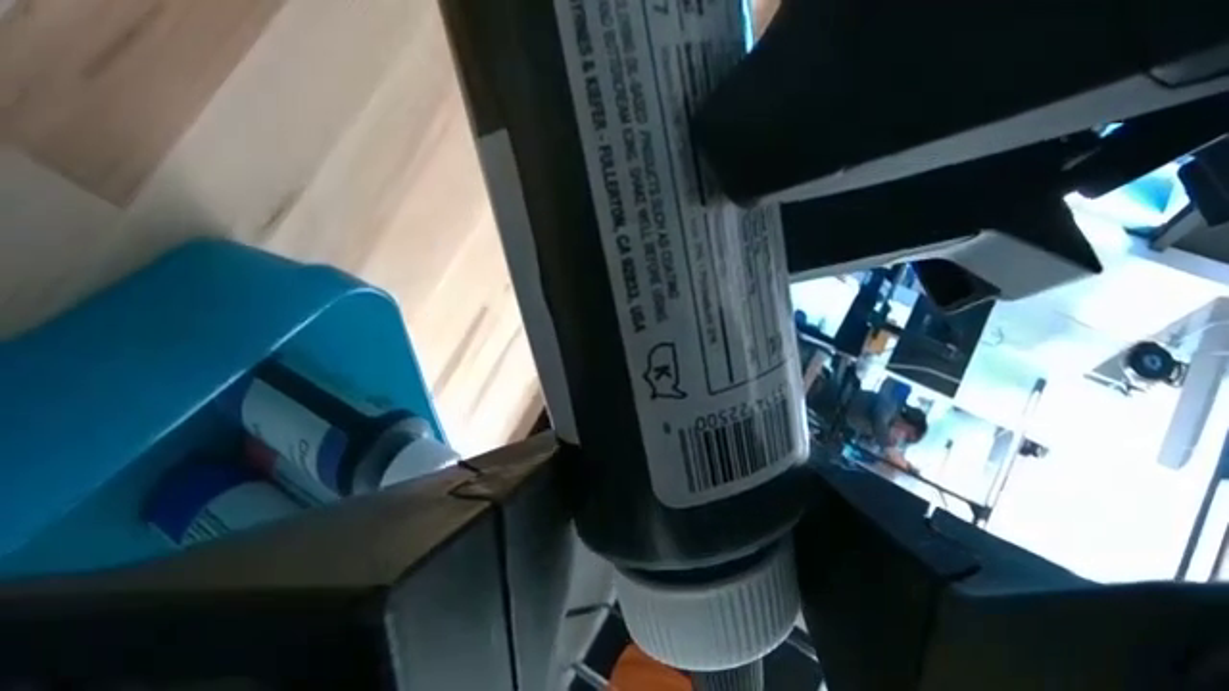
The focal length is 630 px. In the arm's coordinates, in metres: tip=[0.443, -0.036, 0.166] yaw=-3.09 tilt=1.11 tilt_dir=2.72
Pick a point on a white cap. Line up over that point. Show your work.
White cap: at (715, 624)
Where the gripper would land: (113, 194)
Offset right in the image ~ -0.027 m, after correcting for the viewing angle (in raw pixels, the point is right of the landing spot)
Offset up in the image ~ 0.004 m
Image right, in the arm's axes = (cos(yaw), sin(yaw)) = (cos(-3.09), sin(-3.09)) = (-0.999, -0.052)
Image up, in the arm's axes = (-sin(yaw), cos(yaw)) = (0.052, -0.999)
Move = offset right * image right + offset up * image up = -0.027 * (-0.999, -0.052) + 0.004 * (0.052, -0.999) = (0.027, -0.003) m
Goal = tip + move = (0.443, -0.036) + (0.027, -0.003) = (0.470, -0.039) m
Length of the move = sqrt(0.027**2 + (-0.003)**2) = 0.027 m
Already lined up (within 0.02 m)? 0.027 >= 0.02, so no
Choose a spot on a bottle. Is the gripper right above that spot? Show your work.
Bottle: at (212, 500)
Where the gripper would land: (113, 194)
Offset right in the image ~ -0.035 m, after correcting for the viewing angle (in raw pixels, the point is right of the landing spot)
Offset up in the image ~ -0.088 m
Image right, in the arm's axes = (cos(yaw), sin(yaw)) = (cos(-3.09), sin(-3.09)) = (-0.999, -0.052)
Image up, in the arm's axes = (-sin(yaw), cos(yaw)) = (0.052, -0.999)
Move = offset right * image right + offset up * image up = -0.035 * (-0.999, -0.052) + (-0.088) * (0.052, -0.999) = (0.030, 0.090) m
Goal = tip + move = (0.443, -0.036) + (0.030, 0.090) = (0.473, 0.054) m
Length of the move = sqrt(0.030**2 + 0.090**2) = 0.095 m
Lined up (within 0.02 m)? 0.095 >= 0.02, so no
